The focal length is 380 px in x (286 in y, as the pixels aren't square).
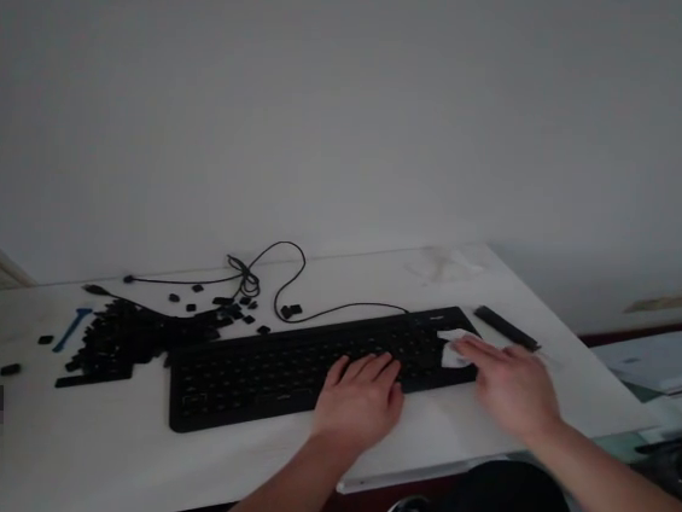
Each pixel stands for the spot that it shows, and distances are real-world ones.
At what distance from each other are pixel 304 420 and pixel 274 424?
3.6 centimetres

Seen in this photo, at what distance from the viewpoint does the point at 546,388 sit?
389mm

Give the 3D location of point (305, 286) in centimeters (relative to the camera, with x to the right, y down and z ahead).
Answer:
(-6.0, 7.0, 61.9)

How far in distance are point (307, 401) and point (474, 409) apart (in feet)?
0.639

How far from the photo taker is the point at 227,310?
22.18 inches

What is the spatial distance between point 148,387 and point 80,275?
31.0 centimetres

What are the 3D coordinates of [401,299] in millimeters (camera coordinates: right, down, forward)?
(94, 92, 588)

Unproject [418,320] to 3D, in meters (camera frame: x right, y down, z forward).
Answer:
(0.111, 0.127, 0.540)

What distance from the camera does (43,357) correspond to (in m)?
0.473

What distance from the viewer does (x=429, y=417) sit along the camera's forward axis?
1.365 feet

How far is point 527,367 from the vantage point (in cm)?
39.9

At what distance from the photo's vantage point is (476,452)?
0.384m

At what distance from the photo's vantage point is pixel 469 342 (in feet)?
1.518

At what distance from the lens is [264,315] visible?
559 millimetres

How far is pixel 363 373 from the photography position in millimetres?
434
